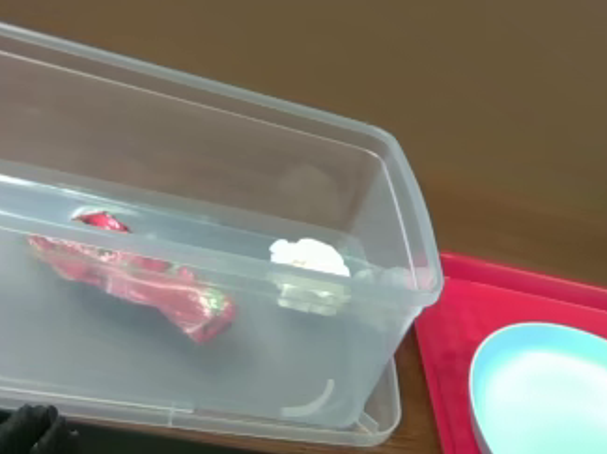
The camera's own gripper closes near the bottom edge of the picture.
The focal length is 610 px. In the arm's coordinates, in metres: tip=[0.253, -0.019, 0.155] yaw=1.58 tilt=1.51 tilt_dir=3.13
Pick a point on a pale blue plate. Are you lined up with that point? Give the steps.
Pale blue plate: pixel (572, 398)
Spot straight below the gripper: below the picture
Gap right in the picture ~ 0.195 m
Gap up in the picture ~ 0.217 m
Picture right, in the arm's axes = (cos(yaw), sin(yaw)) = (cos(1.58), sin(1.58)) = (-0.009, 1.000)
Picture up, in the arm's axes = (-sin(yaw), cos(yaw)) = (-1.000, -0.009)
Move = gap right * picture right + gap up * picture up = 0.195 * (-0.009, 1.000) + 0.217 * (-1.000, -0.009) = (-0.219, 0.193) m
Target = tip + move = (0.253, -0.019) + (-0.219, 0.193) = (0.034, 0.174) m
Distance to move = sqrt((-0.219)**2 + 0.193**2) = 0.292 m
Lined up (within 0.02 m)? 0.292 >= 0.02, so no
